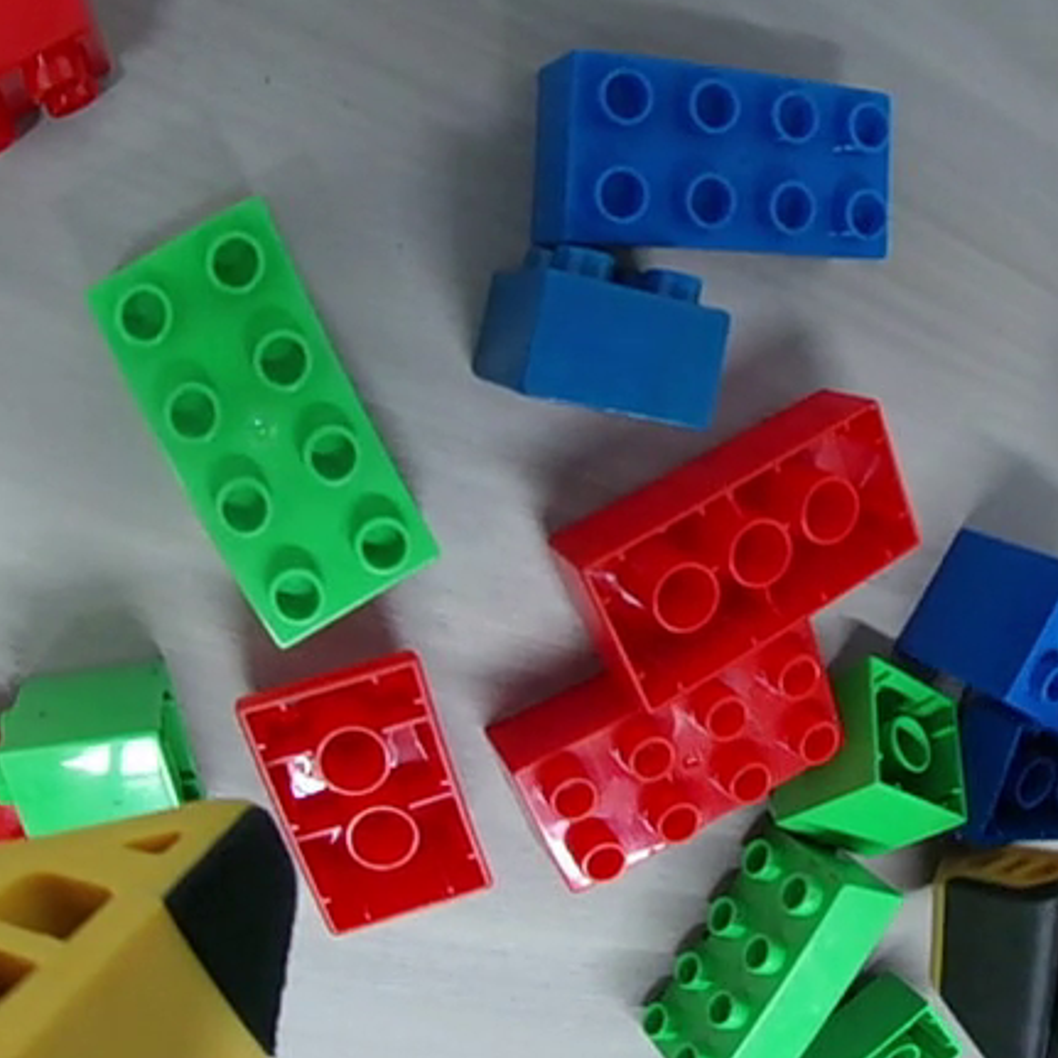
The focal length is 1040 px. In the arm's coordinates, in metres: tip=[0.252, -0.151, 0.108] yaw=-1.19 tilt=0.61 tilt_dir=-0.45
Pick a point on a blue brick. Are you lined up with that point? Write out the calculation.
Blue brick: at (659, 150)
Spot straight below the gripper: (425, 625)
Gap right in the image ≈ 0.036 m
Gap up in the image ≈ 0.082 m
Image right, in the arm's axes = (cos(yaw), sin(yaw)) = (cos(-1.19), sin(-1.19)) = (0.372, -0.928)
Image up, in the arm's axes = (-sin(yaw), cos(yaw)) = (0.928, 0.372)
Move = gap right × image right + gap up × image up = 0.036 × (0.372, -0.928) + 0.082 × (0.928, 0.372) = (0.089, -0.003) m
New position = tip + move = (0.252, -0.151) + (0.089, -0.003) = (0.341, -0.154) m
Distance to move = √(0.089² + (-0.003)²) = 0.089 m
Lined up (within 0.02 m)? 0.089 ≥ 0.02, so no
